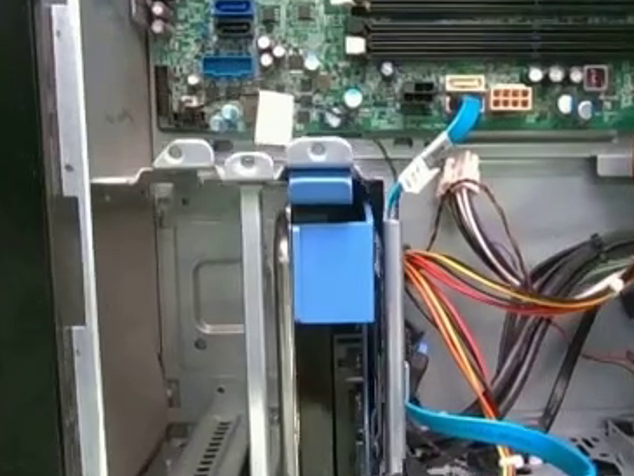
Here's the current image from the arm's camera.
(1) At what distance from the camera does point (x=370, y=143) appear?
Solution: The camera is 32.3 centimetres from point (x=370, y=143).
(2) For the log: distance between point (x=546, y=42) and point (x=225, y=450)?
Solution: It's about 22.6 centimetres.
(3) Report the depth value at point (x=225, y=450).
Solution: Estimated at 28.8 centimetres.
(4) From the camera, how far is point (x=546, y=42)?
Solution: Approximately 30.4 centimetres.
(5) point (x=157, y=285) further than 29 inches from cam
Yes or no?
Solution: No.
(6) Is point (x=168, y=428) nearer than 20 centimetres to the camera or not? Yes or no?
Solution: No.
